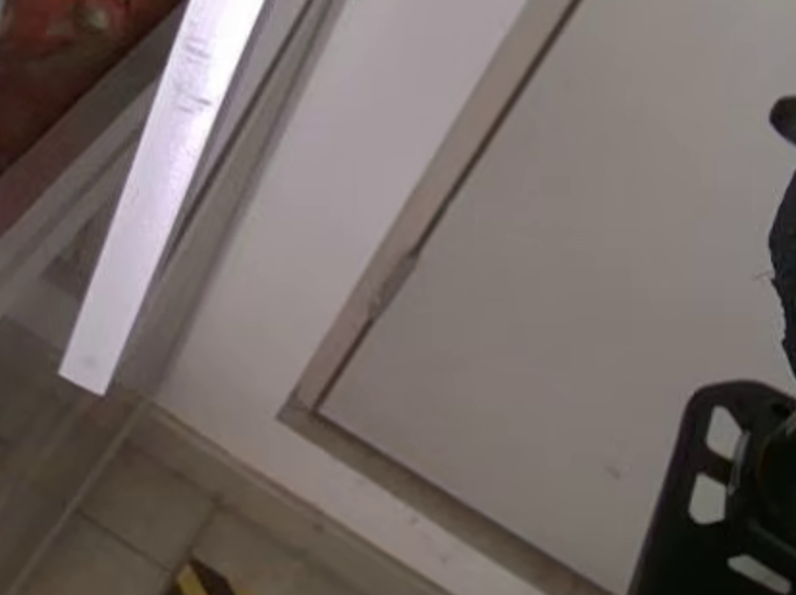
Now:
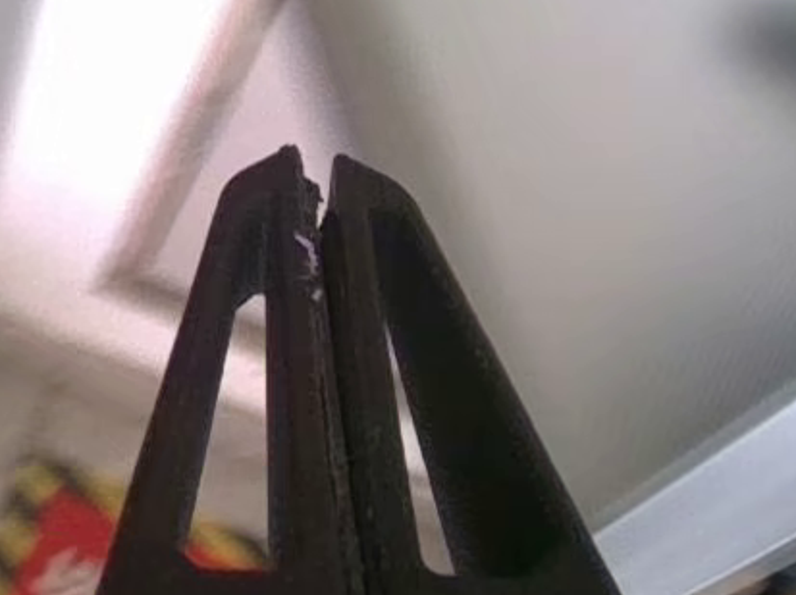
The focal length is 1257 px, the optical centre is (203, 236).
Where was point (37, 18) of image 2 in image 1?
[276, 160]
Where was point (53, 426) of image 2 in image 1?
[214, 540]
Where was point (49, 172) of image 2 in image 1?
[259, 297]
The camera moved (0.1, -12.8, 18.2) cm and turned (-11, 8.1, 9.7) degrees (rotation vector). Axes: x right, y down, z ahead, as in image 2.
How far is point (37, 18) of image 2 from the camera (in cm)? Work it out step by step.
In image 1: (276, 160)
Lens distortion: small
Without the rotation = (276, 160) rotated by (11, -8.1, -9.7) degrees = (62, -84)
Parallax in y = -84 - 18 = -102 px
Pixels from centre = -84 - 236 = -320 px
Depth = (focal length * move down - pixels from centre * move ahead) / parallax = (1257 * (-12.8) - (-320) * 18.2) / (-102) = (-16089.6 - (-5824)) / (-102) = -10265.6 / (-102) = 100.6 cm
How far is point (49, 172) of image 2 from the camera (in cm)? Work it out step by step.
In image 1: (259, 297)
Lens distortion: small
Without the rotation = (259, 297) rotated by (11, -8.1, -9.7) degrees = (70, 60)
Parallax in y = 60 - 172 = -112 px
Pixels from centre = 60 - 236 = -176 px
Depth = (focal length * move down - pixels from centre * move ahead) / parallax = (1257 * (-12.8) - (-176) * 18.2) / (-112) = (-16089.6 - (-3203.2)) / (-112) = -12886.4 / (-112) = 115.1 cm
